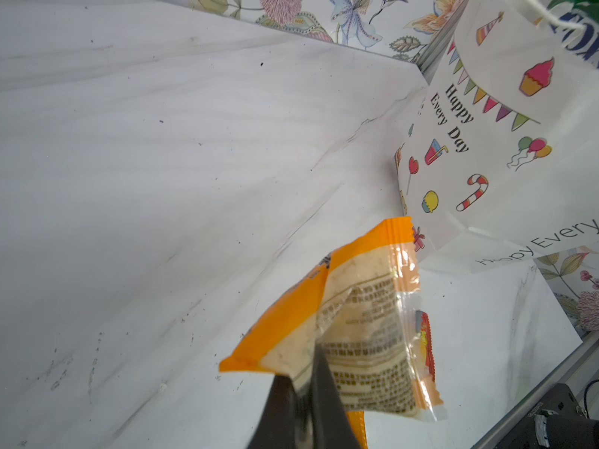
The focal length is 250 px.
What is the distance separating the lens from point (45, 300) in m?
0.216

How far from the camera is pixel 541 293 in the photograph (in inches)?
18.88

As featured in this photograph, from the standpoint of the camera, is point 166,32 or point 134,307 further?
point 166,32

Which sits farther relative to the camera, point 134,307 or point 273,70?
point 273,70

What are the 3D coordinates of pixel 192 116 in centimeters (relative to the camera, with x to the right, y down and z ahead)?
(-14.6, -13.9, 34.5)

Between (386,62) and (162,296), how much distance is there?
0.689 metres

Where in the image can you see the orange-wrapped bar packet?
[359,330]

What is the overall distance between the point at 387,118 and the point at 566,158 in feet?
1.156

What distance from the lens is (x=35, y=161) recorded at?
254 mm

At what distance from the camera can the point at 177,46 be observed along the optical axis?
0.386 m

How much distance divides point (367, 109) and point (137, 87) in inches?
15.71

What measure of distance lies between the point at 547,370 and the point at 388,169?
398 mm

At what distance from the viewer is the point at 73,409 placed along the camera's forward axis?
197 mm

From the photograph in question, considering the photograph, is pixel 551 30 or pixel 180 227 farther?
pixel 180 227

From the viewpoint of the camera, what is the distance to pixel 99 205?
0.259 m

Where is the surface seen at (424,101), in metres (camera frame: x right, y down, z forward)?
(0.167, -0.154, 0.330)

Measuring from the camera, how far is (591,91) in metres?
0.179

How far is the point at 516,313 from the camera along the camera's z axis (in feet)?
1.413
